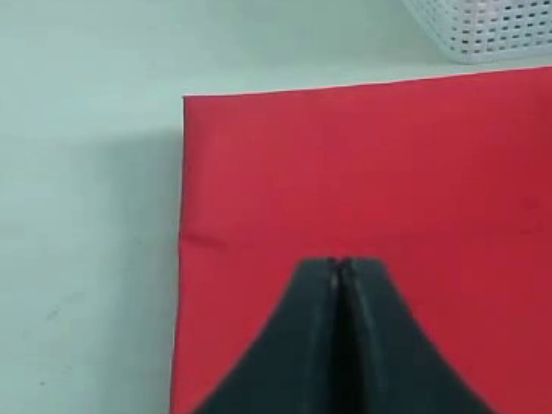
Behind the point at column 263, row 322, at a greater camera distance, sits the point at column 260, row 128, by 8.0 centimetres.
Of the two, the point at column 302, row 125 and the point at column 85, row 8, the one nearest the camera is the point at column 302, row 125.
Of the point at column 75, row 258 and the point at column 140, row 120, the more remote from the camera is the point at column 140, row 120.
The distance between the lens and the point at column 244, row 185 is 37.4 centimetres.
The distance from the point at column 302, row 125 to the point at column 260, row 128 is 2.3 centimetres.
